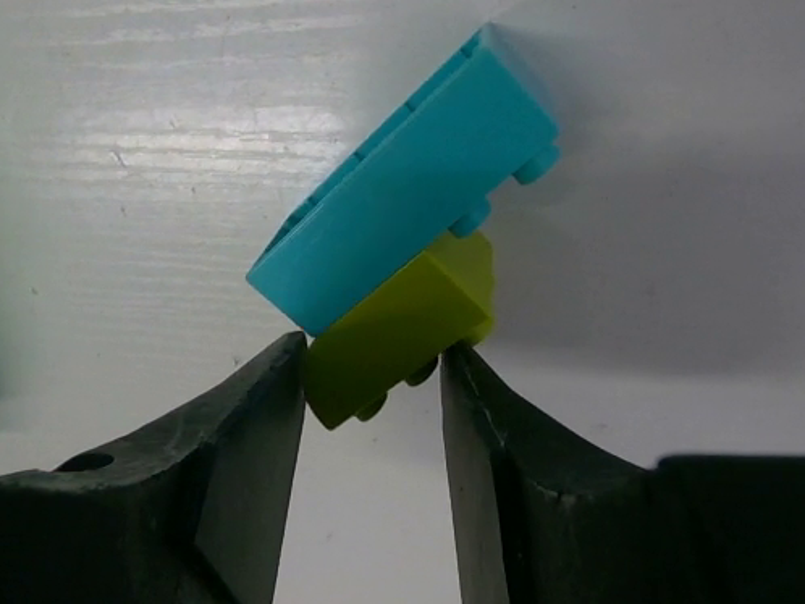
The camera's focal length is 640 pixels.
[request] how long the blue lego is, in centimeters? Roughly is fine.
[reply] ~6 centimeters.
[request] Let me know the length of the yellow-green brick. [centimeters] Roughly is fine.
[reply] ~5 centimeters.
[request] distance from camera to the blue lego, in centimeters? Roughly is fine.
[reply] ~11 centimeters.
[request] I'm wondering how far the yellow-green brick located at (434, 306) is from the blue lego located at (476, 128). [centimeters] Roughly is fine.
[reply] ~4 centimeters.
